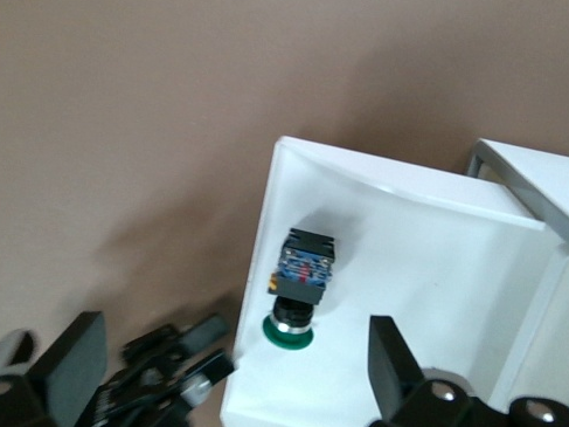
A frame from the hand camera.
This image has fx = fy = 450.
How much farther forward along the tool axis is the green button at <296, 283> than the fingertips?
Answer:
Approx. 13.7cm.
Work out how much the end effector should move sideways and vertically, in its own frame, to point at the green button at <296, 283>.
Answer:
It's 2.9cm right and 3.8cm down.
